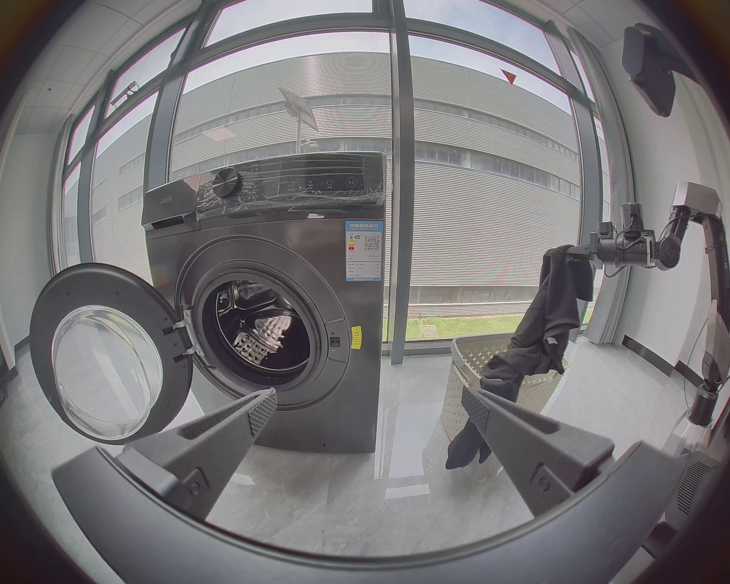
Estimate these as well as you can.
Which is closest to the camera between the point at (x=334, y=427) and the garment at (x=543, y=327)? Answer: the garment at (x=543, y=327)
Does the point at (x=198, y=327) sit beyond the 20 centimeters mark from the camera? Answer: yes
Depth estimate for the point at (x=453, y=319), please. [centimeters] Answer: 114.1 centimeters
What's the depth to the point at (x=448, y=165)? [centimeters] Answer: 84.7 centimeters
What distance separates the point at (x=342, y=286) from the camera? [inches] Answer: 14.6 inches
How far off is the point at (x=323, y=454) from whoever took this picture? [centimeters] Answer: 54.7 centimeters
